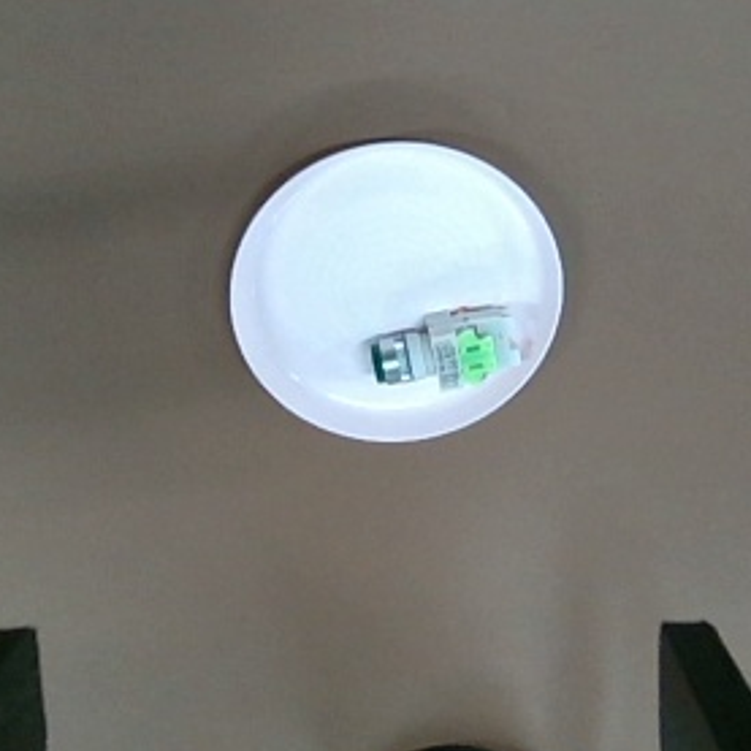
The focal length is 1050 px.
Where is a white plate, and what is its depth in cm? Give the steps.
Position in the image: (394, 231)
Edges: (231, 291), (562, 291)
Size in the image = 562 - 231 = 331 px
Actual size ≈ 18.5 cm
Distance = focal length * actual size / size in the image = 1050 * 18.5 / 331 = 58.7 cm
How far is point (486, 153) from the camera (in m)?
0.570
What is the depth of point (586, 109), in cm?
56.5
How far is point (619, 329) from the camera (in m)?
0.623
